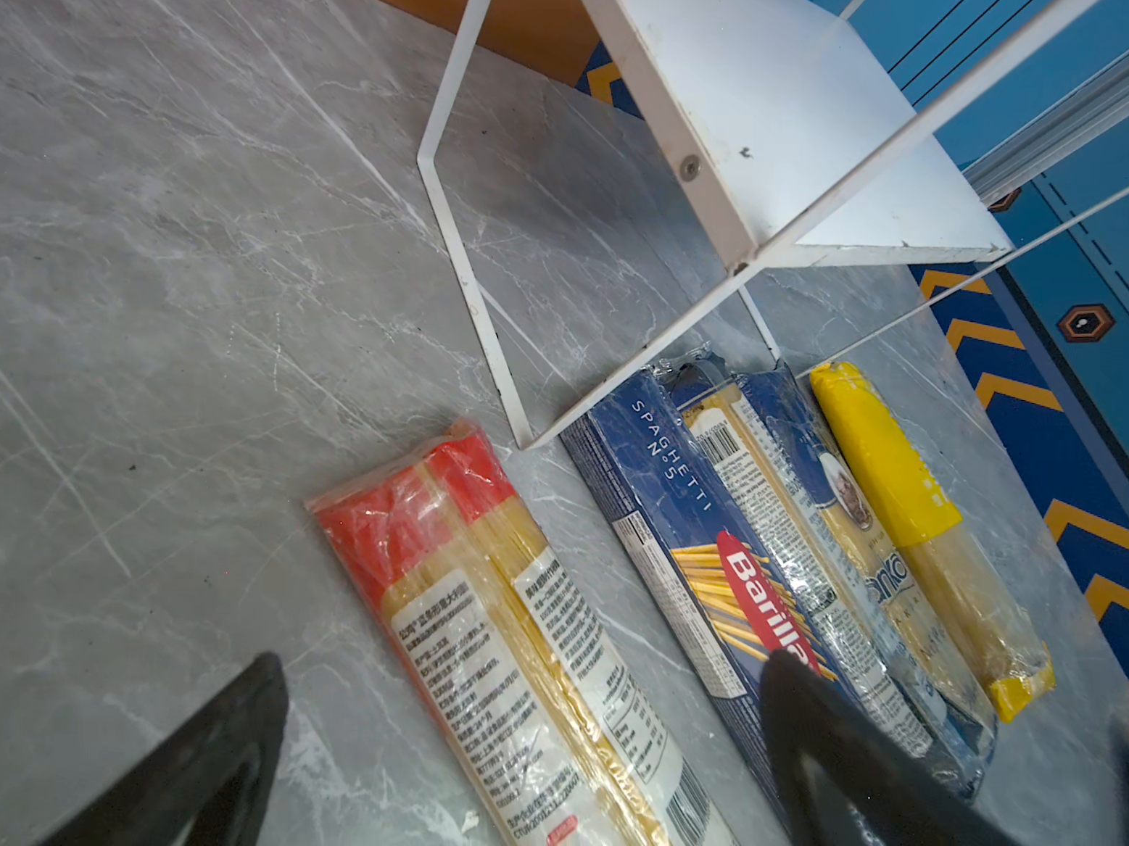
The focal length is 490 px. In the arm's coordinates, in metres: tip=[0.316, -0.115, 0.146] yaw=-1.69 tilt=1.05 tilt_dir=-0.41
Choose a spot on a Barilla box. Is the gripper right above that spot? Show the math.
Barilla box: at (714, 581)
Going straight down, the gripper lands at: (370, 695)
Error right in the picture ≈ 0.160 m
Error up in the picture ≈ 0.047 m
Picture right, in the arm's axes = (cos(yaw), sin(yaw)) = (cos(-1.69), sin(-1.69)) = (-0.119, -0.993)
Picture up, in the arm's axes = (-sin(yaw), cos(yaw)) = (0.993, -0.119)
Move = error right × picture right + error up × picture up = 0.160 × (-0.119, -0.993) + 0.047 × (0.993, -0.119) = (0.028, -0.164) m
Target = tip + move = (0.316, -0.115) + (0.028, -0.164) = (0.344, -0.279) m
Distance to move = √(0.028² + (-0.164)²) = 0.166 m
Lined up (within 0.02 m)? 0.166 ≥ 0.02, so no
